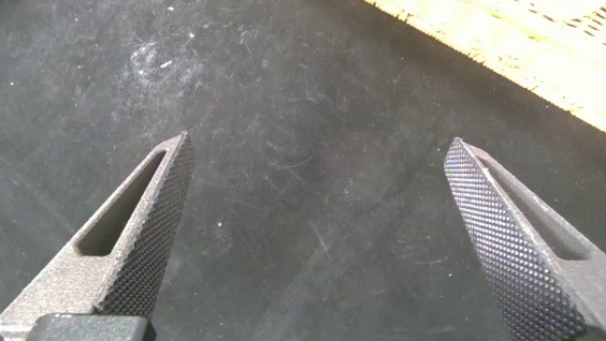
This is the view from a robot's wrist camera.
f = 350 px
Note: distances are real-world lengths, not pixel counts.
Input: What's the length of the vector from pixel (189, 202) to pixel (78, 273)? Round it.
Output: 0.22 m
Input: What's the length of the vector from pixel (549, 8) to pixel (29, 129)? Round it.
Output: 0.46 m
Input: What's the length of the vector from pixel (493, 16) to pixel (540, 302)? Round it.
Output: 0.20 m
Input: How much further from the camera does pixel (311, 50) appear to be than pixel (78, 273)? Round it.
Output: 0.22 m
